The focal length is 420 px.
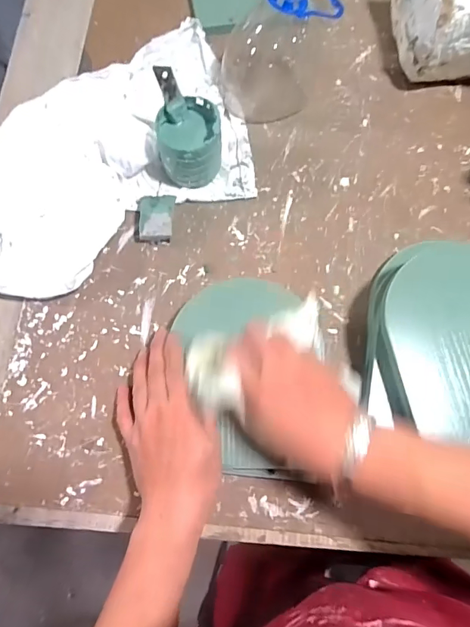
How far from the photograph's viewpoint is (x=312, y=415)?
30.1 cm

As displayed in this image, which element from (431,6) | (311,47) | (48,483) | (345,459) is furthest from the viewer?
(311,47)

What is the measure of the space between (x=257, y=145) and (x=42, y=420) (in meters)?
0.366

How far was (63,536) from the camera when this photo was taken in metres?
1.308

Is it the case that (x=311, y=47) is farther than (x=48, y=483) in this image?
Yes

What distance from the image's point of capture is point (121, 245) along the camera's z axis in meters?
0.442

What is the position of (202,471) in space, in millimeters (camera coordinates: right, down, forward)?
(-25, 121, 322)

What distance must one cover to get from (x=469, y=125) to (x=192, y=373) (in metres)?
0.444

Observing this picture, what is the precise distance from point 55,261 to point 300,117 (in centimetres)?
32.0

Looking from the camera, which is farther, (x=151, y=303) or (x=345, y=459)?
(x=151, y=303)

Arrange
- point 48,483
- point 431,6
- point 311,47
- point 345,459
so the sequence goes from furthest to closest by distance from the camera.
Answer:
point 311,47, point 431,6, point 48,483, point 345,459

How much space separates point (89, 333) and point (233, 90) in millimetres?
313

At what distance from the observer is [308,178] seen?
0.474 m

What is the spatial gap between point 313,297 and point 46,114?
13.53 inches

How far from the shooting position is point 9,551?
122.6 centimetres

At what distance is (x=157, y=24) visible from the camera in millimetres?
532

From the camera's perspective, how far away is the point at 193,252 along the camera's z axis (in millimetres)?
442

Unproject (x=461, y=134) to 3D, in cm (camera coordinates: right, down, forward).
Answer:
(26.5, -20.9, 50.1)

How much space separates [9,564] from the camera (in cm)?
123.2

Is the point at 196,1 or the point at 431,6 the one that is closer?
the point at 431,6

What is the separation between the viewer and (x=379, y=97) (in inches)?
20.15

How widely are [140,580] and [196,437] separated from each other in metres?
0.103

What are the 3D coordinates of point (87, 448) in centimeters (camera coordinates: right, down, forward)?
(-13.5, 12.3, 38.2)
